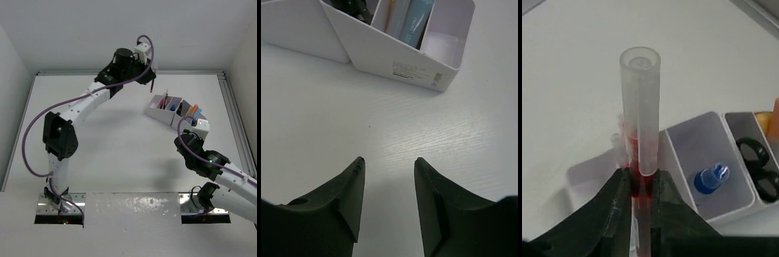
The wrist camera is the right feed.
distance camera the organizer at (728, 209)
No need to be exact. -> I'd say 33 cm.
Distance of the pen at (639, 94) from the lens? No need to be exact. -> Its depth is about 11 cm.
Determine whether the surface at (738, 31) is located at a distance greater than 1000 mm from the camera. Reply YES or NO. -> NO
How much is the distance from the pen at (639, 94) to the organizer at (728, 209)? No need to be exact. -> approx 25 cm
